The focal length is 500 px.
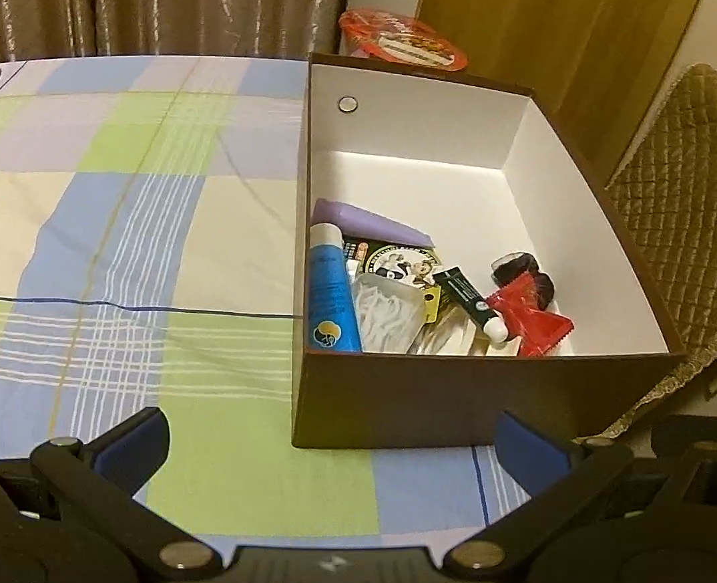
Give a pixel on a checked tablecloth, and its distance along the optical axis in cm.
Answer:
(43, 266), 37.2 cm

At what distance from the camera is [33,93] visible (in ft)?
1.772

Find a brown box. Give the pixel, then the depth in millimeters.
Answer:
[424,400], 273 millimeters

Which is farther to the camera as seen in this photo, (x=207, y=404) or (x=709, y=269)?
(x=709, y=269)

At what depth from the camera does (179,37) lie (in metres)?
1.413

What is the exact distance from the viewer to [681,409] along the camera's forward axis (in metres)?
0.724

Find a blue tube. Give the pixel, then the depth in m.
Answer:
[330,299], 0.333 m

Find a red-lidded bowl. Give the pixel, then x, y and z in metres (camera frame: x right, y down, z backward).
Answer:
[400, 42], at (0.055, -0.306, -0.559)

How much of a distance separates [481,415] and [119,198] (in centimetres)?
37.9

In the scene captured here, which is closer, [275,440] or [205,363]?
[275,440]

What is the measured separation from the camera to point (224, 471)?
297mm

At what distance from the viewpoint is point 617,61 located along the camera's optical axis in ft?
2.430

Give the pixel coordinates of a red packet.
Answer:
(534,323)

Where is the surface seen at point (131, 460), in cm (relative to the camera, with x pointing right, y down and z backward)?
(-5.4, 4.1, -10.6)

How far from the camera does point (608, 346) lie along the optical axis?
35.7 cm

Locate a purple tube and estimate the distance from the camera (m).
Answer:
(370, 222), 0.436 m

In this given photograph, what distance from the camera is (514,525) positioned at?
68mm

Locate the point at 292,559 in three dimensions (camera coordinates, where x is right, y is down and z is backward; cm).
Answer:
(-0.8, 3.6, -5.9)

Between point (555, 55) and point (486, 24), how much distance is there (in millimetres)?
141

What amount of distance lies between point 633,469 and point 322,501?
24.7 centimetres

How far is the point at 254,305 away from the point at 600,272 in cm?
28.2

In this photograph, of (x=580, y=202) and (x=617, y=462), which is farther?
(x=580, y=202)

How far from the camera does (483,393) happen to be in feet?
0.897
